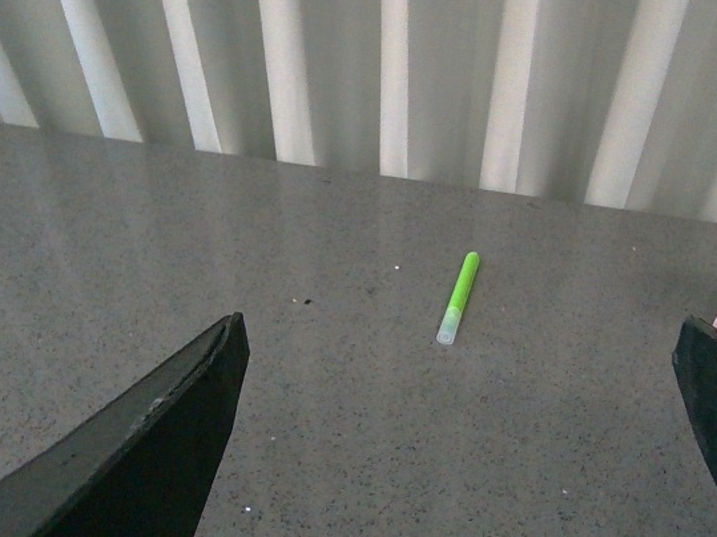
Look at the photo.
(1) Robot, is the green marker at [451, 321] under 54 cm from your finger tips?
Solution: yep
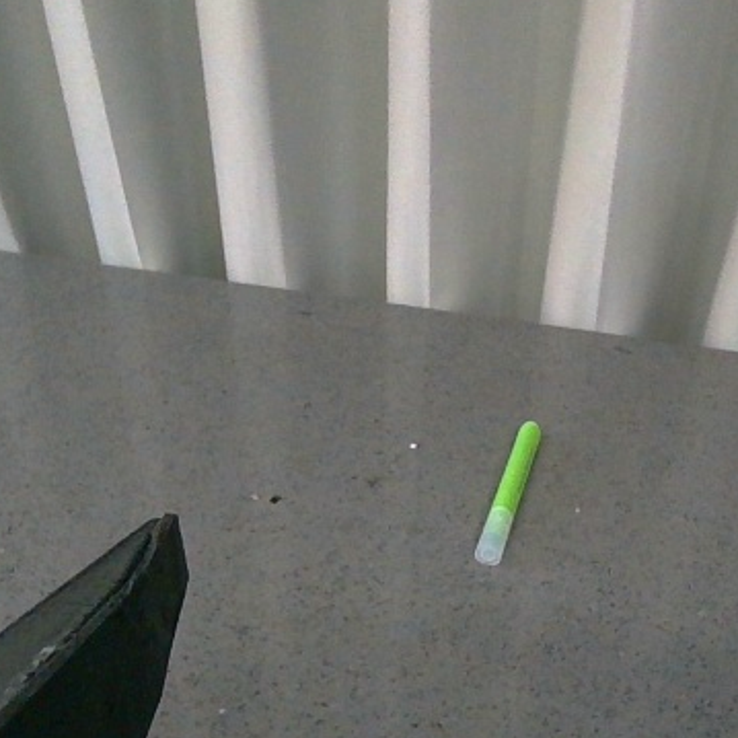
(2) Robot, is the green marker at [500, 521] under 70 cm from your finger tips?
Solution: yep
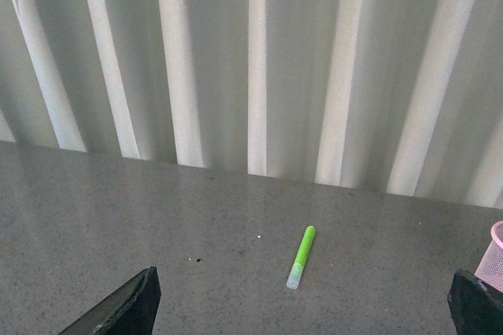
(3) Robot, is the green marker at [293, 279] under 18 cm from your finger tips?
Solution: nope
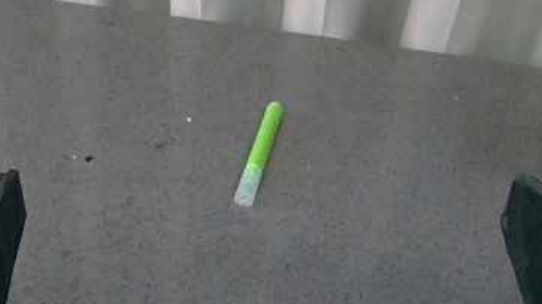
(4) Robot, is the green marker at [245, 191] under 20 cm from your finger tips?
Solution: nope
